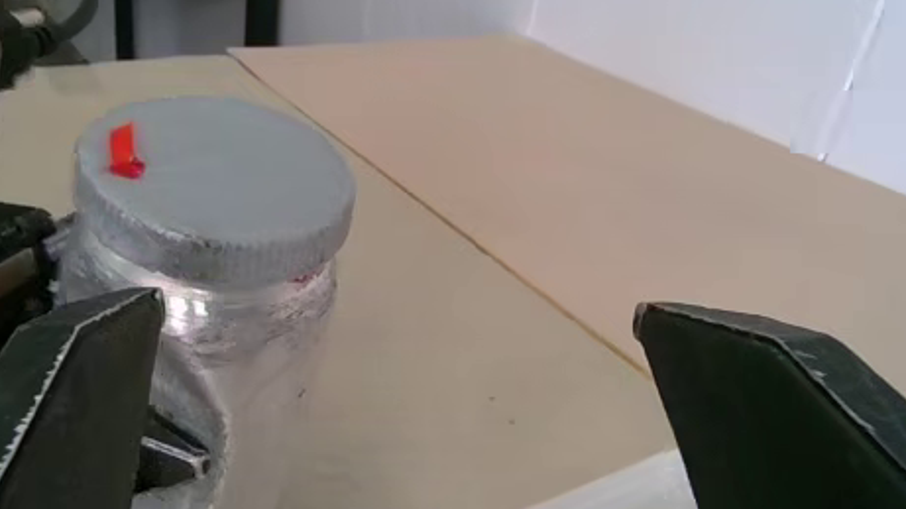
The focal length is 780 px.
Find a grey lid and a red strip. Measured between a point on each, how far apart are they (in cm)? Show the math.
Grey lid: at (242, 197), depth ≈ 15.3 cm
Red strip: at (124, 160), depth ≈ 16.2 cm
Gap in the image plane ≈ 2.7 cm
Depth gap = 16.2 − 15.3 = 0.9 cm
Total distance = √(gap in the image plane² + depth gap²) = √(2.7² + 0.9²) = 2.8 cm
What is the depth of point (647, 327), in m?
0.101
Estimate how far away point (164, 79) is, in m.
0.730
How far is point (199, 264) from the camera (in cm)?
14.3
